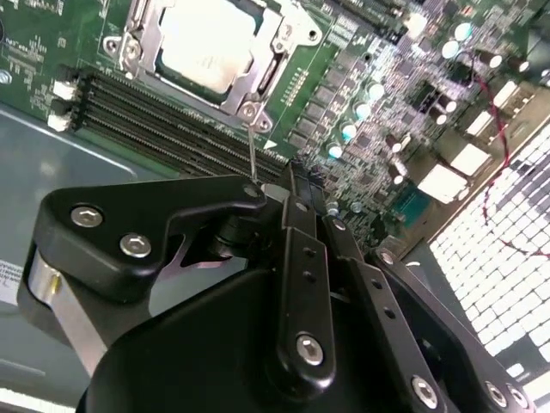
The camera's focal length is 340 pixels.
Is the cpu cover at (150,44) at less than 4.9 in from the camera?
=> No.
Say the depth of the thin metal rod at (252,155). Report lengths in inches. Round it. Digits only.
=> 8
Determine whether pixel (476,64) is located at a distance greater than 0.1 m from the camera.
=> Yes.
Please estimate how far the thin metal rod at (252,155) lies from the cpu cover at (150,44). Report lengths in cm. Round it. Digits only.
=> 8
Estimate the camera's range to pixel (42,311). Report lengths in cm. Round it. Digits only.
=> 8
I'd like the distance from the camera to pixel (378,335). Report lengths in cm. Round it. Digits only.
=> 7
